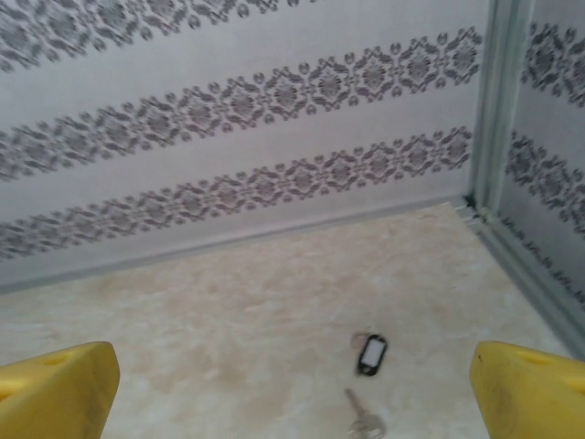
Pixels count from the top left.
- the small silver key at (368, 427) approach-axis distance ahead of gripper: 14 cm
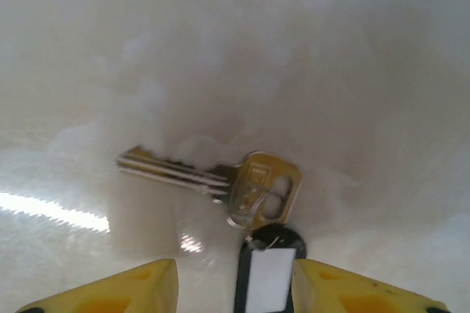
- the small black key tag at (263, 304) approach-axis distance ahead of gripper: 1 cm
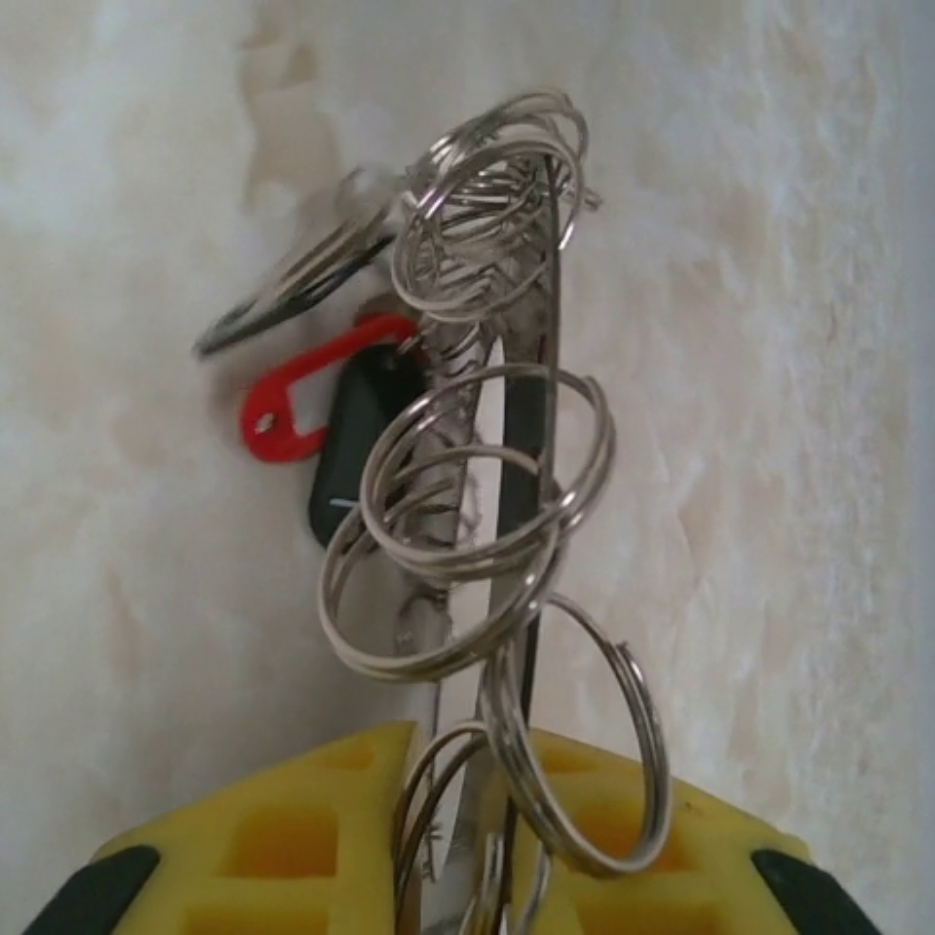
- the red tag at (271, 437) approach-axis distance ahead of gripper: 8 cm
